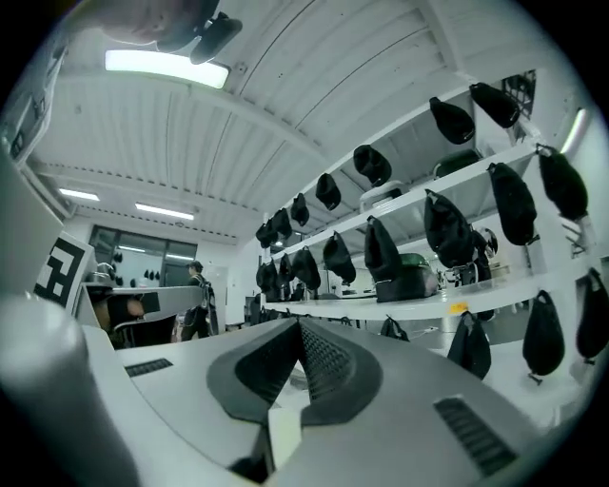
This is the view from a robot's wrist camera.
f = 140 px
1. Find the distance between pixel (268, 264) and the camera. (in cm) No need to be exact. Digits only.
116
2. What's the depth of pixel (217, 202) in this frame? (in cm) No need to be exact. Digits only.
252
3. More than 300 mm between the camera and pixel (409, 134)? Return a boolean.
True
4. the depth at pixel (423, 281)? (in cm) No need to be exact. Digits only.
54
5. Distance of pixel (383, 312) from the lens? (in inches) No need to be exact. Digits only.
19
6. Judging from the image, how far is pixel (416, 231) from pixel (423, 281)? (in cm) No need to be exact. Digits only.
46
